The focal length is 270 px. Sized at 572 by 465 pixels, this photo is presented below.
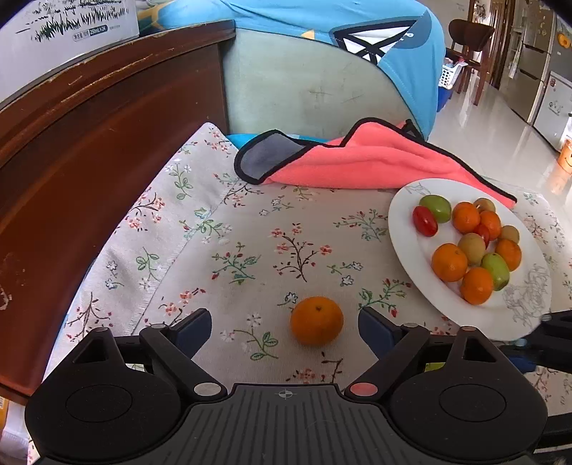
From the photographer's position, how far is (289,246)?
22.7cm

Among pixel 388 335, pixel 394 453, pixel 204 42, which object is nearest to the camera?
pixel 394 453

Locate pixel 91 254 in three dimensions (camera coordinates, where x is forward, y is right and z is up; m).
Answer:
(0.180, -0.163, -0.006)

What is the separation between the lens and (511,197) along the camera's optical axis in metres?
0.253

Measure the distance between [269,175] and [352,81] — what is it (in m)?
0.184

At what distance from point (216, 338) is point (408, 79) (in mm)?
365

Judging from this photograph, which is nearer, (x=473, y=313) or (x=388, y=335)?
(x=388, y=335)

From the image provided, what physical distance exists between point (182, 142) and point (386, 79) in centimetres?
27.2

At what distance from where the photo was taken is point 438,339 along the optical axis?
0.279ft

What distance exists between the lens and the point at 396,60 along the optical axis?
0.258 metres

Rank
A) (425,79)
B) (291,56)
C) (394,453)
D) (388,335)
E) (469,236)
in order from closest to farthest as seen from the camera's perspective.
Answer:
(394,453)
(388,335)
(469,236)
(425,79)
(291,56)

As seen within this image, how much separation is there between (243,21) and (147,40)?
189mm

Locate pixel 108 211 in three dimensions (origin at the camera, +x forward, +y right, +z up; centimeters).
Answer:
(19.3, -15.4, 3.1)

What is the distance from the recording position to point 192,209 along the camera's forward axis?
246mm

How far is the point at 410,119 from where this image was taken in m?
0.303

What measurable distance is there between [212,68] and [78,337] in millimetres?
340

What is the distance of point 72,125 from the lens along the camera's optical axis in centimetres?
12.9

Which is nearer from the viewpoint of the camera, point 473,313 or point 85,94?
point 85,94

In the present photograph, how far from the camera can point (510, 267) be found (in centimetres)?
18.8

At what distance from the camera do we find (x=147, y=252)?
0.207 metres

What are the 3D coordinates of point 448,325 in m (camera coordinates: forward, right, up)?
(0.173, 0.125, -0.060)

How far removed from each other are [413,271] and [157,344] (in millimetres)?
183
